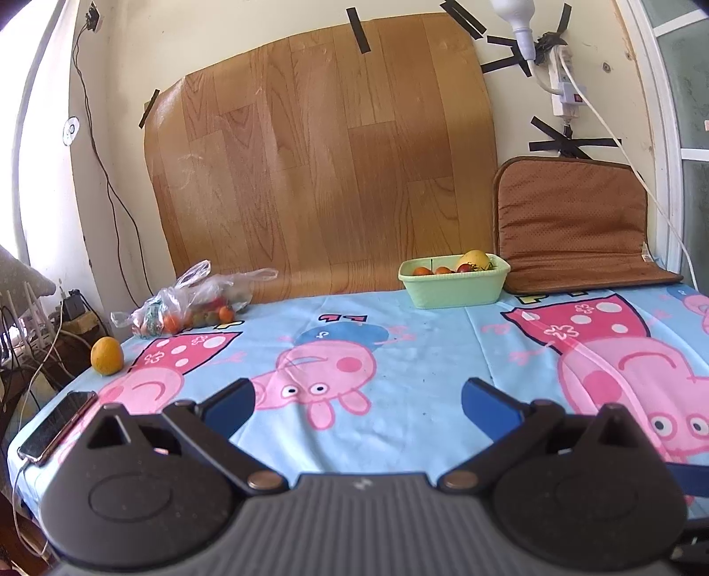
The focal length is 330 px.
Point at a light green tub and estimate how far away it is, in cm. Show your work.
Location: (453, 283)
Opposite edges: (403, 284), (506, 277)
Apparent size = √((506 - 403)² + (284 - 277)²) = 103 px
Physical size ≈ 15.4 cm
Depth = focal length · physical size / apparent size = 330 · 15.4 / 103 = 49.3 cm
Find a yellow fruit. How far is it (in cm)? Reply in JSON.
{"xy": [474, 258], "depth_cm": 53.7}
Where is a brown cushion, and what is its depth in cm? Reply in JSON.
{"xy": [571, 226], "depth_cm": 54.3}
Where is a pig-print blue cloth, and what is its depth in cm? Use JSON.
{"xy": [421, 349], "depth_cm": 37.6}
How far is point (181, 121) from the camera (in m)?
0.573
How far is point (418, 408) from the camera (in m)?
0.279
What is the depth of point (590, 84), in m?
0.441
